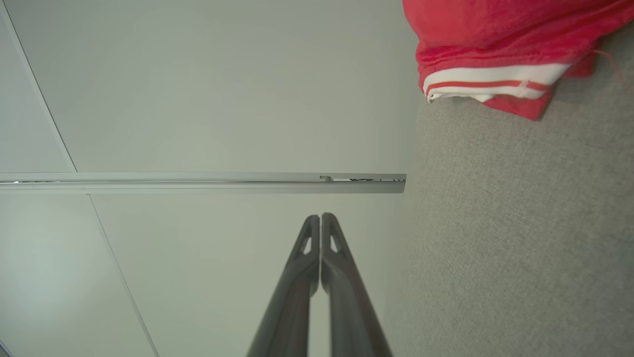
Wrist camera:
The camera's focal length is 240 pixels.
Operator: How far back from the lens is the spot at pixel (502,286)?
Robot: That's 17.3 cm.
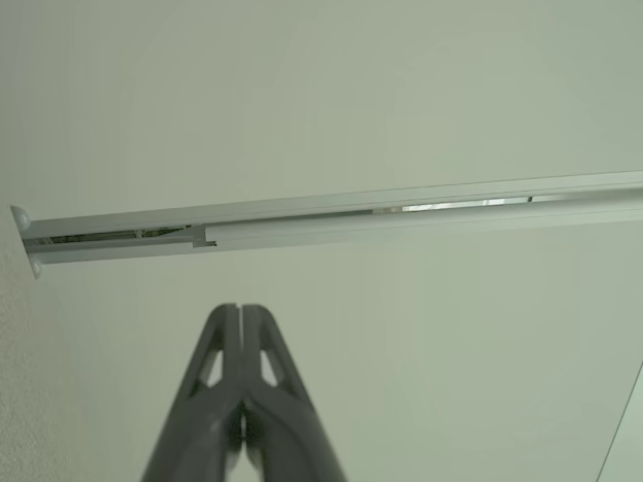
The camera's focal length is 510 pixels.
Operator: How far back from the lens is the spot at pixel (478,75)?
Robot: That's 71.4 cm.
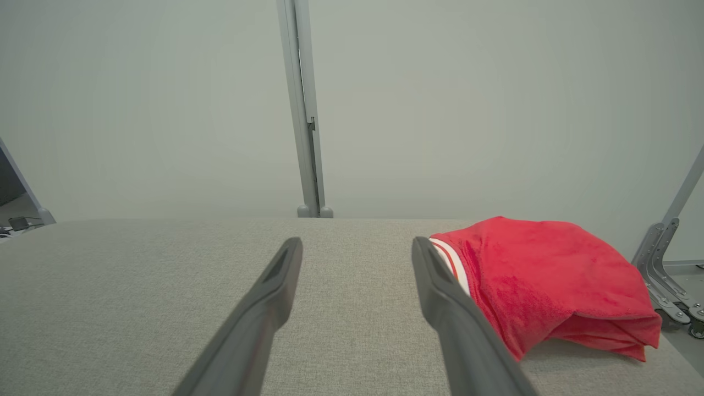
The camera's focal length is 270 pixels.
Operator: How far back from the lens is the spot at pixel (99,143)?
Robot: That's 80.7 cm.
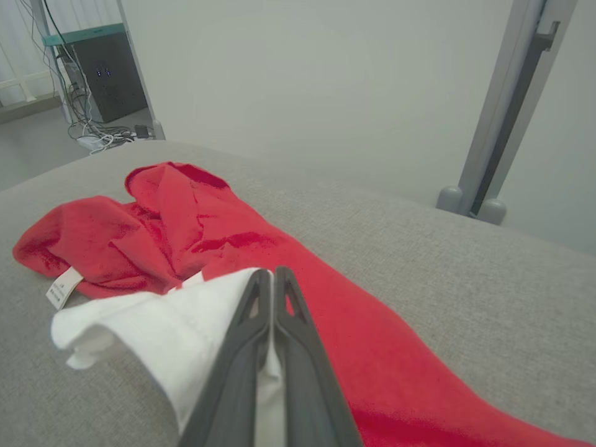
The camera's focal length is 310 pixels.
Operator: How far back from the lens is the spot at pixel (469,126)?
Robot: That's 55.8 cm.
